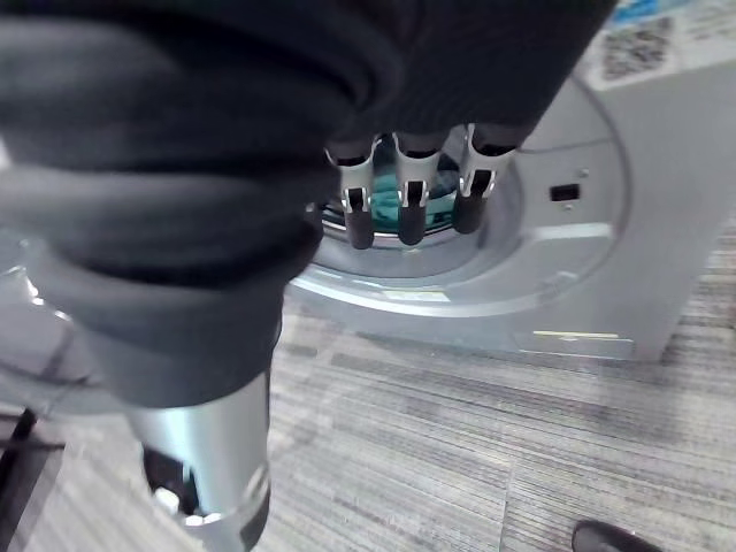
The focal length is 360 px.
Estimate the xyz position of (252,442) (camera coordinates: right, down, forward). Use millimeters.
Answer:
(-22, 33, 81)

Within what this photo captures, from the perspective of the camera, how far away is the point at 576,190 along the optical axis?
221 mm

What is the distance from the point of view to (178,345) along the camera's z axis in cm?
6.0

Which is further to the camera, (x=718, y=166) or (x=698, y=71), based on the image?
(x=718, y=166)

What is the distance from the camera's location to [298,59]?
4.8 cm

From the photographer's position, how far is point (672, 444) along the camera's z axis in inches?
16.54

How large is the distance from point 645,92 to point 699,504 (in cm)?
46.9

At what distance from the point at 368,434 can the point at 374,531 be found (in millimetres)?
139

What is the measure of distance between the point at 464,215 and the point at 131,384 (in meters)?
0.139

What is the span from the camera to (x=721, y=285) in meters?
0.451

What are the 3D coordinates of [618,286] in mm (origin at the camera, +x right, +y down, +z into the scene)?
(221, -5, 302)

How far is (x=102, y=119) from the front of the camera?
0.137 feet

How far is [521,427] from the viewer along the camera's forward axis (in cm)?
50.5

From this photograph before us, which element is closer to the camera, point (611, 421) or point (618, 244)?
point (618, 244)

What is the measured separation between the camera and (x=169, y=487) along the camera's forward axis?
0.077 metres

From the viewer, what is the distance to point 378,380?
2.133 ft

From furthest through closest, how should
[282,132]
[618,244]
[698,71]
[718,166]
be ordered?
1. [618,244]
2. [718,166]
3. [698,71]
4. [282,132]

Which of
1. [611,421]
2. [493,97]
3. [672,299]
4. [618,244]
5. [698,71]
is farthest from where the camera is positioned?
[611,421]

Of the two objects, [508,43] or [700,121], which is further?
[700,121]

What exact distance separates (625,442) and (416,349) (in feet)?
0.992

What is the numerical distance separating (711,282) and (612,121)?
1.460 feet

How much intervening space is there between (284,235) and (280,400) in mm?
746

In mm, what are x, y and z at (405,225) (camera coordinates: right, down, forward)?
(26, -32, 170)
